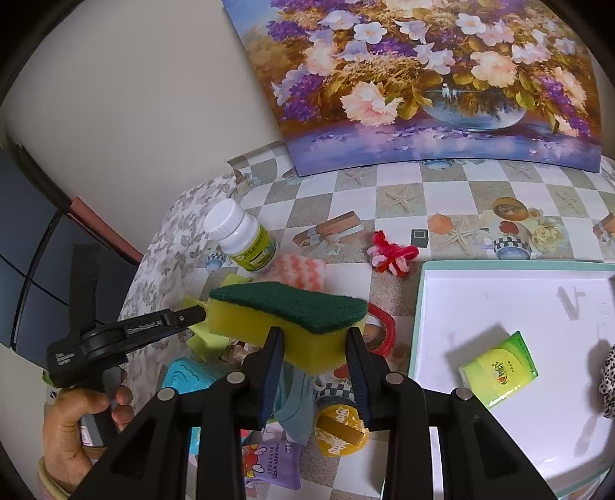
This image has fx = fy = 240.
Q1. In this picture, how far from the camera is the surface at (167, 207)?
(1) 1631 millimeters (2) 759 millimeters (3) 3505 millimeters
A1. (2) 759 millimeters

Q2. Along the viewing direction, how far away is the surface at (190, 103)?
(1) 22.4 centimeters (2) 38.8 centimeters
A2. (2) 38.8 centimeters

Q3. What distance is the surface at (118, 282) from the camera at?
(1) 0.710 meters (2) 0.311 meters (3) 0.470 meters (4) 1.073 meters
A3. (4) 1.073 meters

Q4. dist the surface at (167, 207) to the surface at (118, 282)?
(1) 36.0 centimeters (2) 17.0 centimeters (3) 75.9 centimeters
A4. (3) 75.9 centimeters

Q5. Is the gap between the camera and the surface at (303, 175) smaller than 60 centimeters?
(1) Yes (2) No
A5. (1) Yes

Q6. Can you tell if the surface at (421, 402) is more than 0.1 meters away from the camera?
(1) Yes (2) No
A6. (2) No

